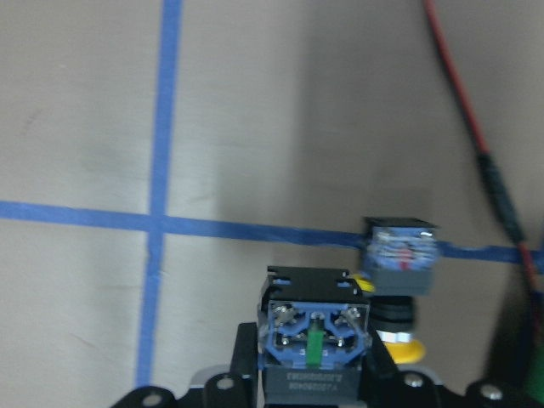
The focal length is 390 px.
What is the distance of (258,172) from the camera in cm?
23.5

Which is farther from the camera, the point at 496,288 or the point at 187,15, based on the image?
the point at 496,288

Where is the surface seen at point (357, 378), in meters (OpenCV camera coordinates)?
(0.025, 0.052, 0.119)

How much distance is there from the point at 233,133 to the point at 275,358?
139 mm

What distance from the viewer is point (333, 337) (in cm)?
13.0

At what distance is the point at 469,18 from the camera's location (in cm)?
22.8

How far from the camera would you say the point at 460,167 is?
243 mm

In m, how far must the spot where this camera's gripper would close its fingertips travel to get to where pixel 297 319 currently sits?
0.036

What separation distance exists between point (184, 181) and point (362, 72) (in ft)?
0.401

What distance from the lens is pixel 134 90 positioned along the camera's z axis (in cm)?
22.3

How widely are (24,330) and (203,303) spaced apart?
11.2cm

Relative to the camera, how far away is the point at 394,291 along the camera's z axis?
8.43 inches

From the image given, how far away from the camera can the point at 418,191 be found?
24.4 centimetres

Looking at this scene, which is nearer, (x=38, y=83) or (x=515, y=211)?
(x=38, y=83)

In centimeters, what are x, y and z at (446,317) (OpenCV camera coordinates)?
(11.2, 7.3, 25.5)

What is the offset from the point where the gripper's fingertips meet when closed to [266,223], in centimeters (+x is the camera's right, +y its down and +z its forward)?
(-1.7, -4.6, 8.1)

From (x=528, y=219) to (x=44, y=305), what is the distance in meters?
0.307

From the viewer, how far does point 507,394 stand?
100 millimetres

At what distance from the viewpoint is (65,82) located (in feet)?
0.720

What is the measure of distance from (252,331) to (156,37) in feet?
0.549

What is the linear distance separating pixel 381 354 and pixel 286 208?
4.97 inches

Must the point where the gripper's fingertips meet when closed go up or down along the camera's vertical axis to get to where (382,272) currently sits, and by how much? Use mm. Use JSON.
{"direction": "up", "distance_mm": 21}

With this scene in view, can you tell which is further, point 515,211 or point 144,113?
point 515,211

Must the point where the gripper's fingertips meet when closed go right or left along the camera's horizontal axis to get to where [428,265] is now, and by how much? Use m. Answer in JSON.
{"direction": "right", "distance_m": 0.072}

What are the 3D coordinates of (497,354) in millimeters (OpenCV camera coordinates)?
(147, 98, 259)
